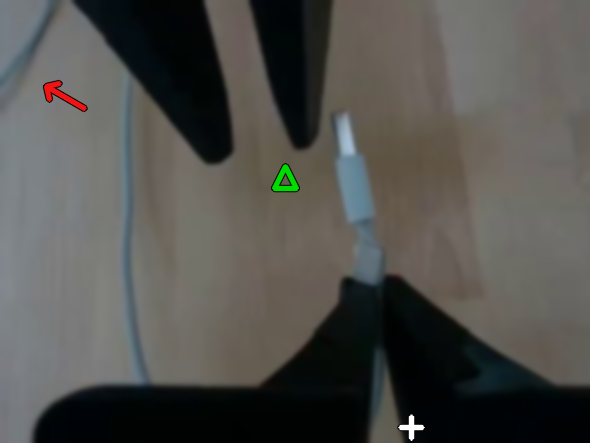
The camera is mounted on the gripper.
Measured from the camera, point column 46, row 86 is 9.2 inches away.
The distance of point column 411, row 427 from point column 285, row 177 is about 4.9 inches.
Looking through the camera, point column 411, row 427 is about 3.0 inches away.
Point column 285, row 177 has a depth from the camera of 7.2 inches.
